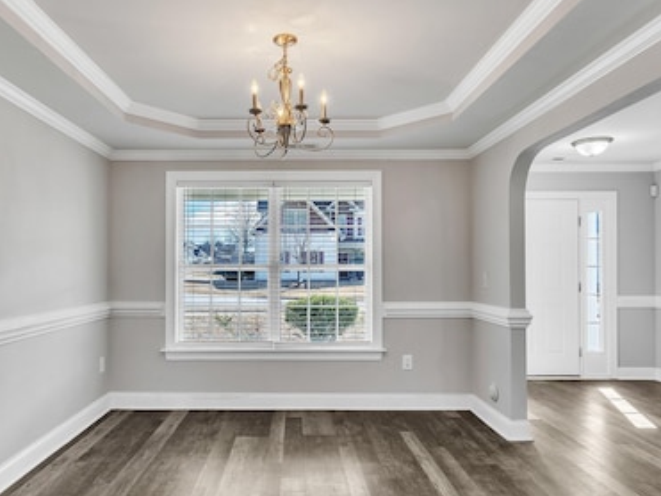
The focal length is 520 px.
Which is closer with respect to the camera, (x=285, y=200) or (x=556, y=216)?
(x=285, y=200)

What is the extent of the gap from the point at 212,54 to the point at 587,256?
496cm

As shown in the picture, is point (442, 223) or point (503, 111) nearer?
point (503, 111)

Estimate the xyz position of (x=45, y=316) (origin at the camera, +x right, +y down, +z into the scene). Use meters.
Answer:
(-1.95, 0.47, 3.41)

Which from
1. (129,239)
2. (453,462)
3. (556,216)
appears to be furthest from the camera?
(556,216)

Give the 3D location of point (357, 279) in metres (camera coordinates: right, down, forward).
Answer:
(0.23, 0.30, 4.89)

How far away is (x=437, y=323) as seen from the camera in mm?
4857

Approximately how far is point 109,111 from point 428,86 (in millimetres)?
2208

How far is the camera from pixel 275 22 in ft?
8.73

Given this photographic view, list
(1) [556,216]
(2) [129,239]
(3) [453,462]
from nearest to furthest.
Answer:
(3) [453,462] < (2) [129,239] < (1) [556,216]

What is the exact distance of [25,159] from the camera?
3.23m

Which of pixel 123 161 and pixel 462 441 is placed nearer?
pixel 462 441

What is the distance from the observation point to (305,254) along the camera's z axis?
4.85m

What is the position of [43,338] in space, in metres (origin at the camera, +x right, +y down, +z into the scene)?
(-1.96, 0.62, 3.41)

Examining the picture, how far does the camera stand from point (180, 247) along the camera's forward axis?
4732 mm

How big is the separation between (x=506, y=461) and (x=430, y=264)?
1.84 meters

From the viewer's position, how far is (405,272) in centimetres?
484

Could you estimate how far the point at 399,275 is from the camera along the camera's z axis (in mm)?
4840

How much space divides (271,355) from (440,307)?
161 centimetres

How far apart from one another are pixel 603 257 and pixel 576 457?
3.18 m

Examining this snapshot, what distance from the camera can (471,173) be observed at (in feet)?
16.1

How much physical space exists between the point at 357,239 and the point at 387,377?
4.22ft

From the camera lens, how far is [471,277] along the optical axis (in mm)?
4877
